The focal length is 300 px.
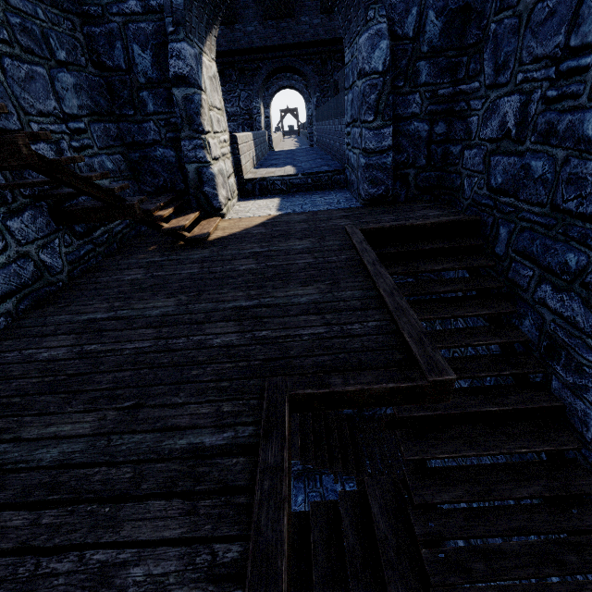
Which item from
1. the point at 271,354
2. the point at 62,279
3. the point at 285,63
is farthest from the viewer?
the point at 285,63

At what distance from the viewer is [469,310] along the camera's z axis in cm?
388

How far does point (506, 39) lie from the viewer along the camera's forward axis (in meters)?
3.88

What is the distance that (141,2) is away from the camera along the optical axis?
448cm

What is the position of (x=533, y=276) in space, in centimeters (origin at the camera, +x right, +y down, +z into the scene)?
(302, -25, 376)

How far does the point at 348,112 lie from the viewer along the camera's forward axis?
653 centimetres

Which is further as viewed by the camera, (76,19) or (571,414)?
(76,19)

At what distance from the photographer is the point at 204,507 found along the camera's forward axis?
139 cm

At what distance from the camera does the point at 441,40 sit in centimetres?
474

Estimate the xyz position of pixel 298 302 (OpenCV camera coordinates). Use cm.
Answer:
(2, 6, 293)

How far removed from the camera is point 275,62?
14234 millimetres

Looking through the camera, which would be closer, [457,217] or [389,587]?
[389,587]

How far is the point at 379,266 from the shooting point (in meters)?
3.30

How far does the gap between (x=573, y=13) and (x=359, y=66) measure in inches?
120

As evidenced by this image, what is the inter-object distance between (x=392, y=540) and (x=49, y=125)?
615 centimetres

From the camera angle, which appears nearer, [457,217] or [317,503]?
[317,503]

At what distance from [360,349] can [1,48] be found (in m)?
4.97

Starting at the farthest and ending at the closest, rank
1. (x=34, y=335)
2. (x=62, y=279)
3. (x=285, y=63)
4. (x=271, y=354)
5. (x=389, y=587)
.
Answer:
(x=285, y=63) > (x=62, y=279) > (x=34, y=335) > (x=389, y=587) > (x=271, y=354)

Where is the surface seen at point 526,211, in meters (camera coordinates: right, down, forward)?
(2.95, -1.08, 3.78)

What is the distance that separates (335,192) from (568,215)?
4.89 m

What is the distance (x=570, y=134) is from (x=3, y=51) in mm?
6200

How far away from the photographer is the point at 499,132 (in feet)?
13.6

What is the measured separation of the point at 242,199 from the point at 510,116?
5.64 meters
